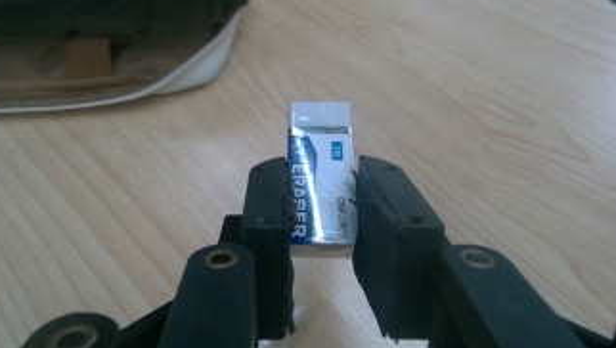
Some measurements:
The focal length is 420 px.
What's the camera's distance to point (462,287) in cm?
6.4 cm
How far is point (27,102) from point (171,14) in cm?
9.1 cm
Which of these two is further from the camera: point (171,14), point (548,274)?
Point (171,14)
From where the camera sits, does point (14,310) lie nearer than point (27,102)? Return a boolean.
True
Looking at this photo, what's the depth of point (272,152) in cm?
19.3 cm
I need the actual distance from point (548,274) to point (272,152), not the on-screen one. Answer in cm.
12.1 cm
At what distance from the camera does point (352,222) appear in cm?
9.2 cm
